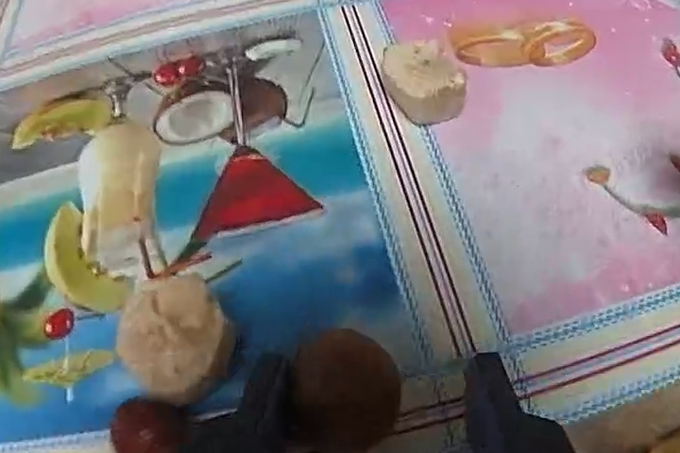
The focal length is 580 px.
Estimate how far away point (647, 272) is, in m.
0.143
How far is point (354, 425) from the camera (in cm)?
10.9
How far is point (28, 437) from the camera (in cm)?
11.7
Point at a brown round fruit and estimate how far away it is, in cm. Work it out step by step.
Pixel: (347, 385)
Opposite edges: (347, 328), (347, 450)
Span in the image = 450 − 328 = 122 px
True span ≈ 2.5 cm
Distance from the camera = focal length × true span ÷ span in the image = 580 × 2.5 ÷ 122 = 11.9 cm
